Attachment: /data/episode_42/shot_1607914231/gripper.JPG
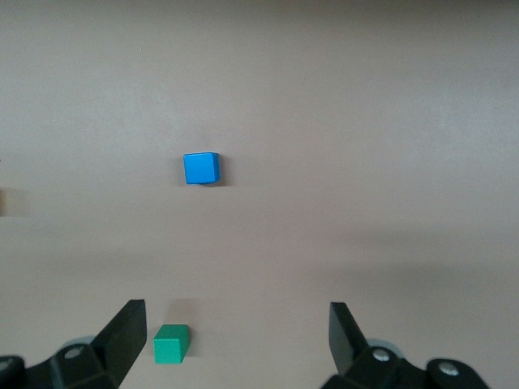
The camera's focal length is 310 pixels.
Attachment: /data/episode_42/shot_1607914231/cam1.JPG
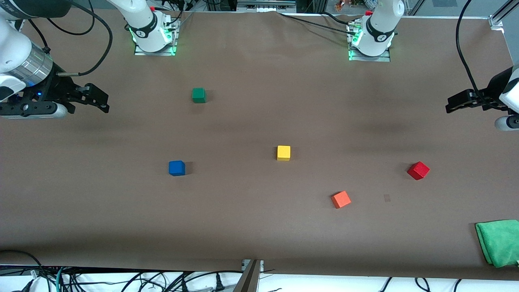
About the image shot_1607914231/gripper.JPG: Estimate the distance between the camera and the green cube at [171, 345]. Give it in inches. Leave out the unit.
22.1
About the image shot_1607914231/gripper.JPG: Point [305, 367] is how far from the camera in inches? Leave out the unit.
23.8
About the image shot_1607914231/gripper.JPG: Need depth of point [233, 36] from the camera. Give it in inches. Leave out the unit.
21.2
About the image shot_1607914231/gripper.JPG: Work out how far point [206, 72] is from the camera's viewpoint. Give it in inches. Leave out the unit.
21.5
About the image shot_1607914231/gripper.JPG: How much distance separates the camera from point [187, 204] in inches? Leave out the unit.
22.7
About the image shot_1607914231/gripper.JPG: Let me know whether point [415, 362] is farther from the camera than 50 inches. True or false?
False.
